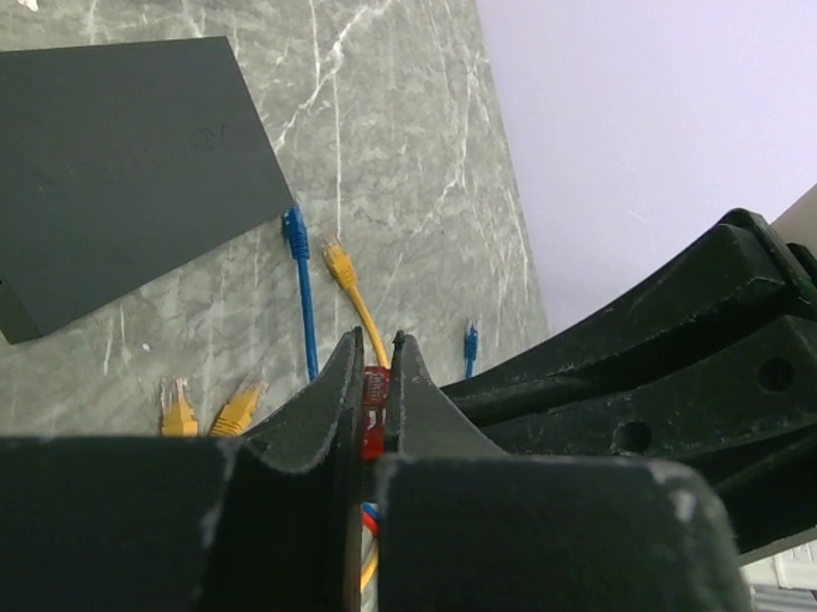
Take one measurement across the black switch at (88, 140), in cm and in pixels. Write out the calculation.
Real span ≈ 9.8 cm
Edge pixels: (51, 50), (147, 281)
Apparent span = √((147 - 51)² + (281 - 50)²) = 250 px
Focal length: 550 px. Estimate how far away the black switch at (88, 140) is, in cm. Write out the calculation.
Distance from the camera = focal length · real span / apparent span = 550 · 9.8 / 250 = 21.6 cm
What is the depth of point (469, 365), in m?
0.533
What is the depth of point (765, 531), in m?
0.132
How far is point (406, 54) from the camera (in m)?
0.533
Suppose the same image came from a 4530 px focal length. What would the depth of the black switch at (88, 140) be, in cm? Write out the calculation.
Distance from the camera = focal length · real span / apparent span = 4530 · 9.8 / 250 = 177.6 cm
